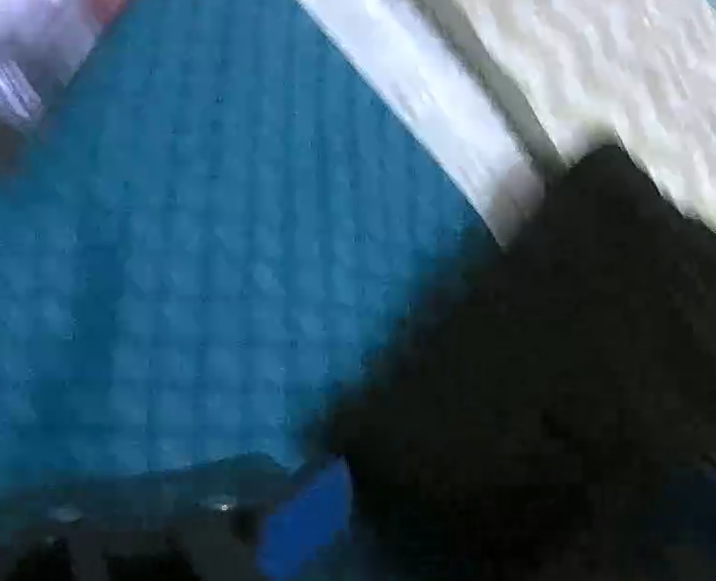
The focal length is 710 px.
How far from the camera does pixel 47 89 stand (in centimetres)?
17.5

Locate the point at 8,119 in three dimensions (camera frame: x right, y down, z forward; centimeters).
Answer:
(-9.4, -4.3, 16.6)

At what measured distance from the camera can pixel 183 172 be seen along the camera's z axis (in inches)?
7.43

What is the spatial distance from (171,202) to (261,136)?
0.116ft

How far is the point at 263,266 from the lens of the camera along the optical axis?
19.1 cm

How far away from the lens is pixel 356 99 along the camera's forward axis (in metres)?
0.224

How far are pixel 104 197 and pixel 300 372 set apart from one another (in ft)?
0.227

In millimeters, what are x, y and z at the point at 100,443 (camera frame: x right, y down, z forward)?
(-63, 35, 159)

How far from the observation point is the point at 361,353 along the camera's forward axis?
0.644 ft

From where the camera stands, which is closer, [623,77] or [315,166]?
[315,166]

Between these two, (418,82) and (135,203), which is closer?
(135,203)

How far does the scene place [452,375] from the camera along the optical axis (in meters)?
0.201

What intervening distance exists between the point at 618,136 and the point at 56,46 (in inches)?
8.83

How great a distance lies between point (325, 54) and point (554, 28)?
121 millimetres

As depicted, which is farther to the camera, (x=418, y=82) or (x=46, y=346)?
(x=418, y=82)

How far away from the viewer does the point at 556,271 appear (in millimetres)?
233

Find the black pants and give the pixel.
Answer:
(588, 372)

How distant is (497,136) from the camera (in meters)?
0.249
